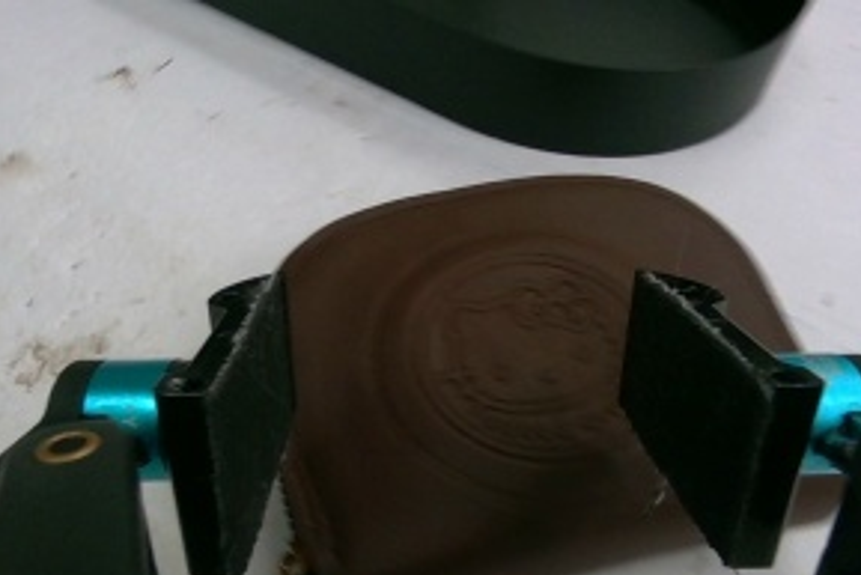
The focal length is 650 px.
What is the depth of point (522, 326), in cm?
12.4
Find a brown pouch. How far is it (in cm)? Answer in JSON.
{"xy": [475, 487], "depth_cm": 10.7}
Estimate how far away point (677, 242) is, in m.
0.132
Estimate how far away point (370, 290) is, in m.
0.128
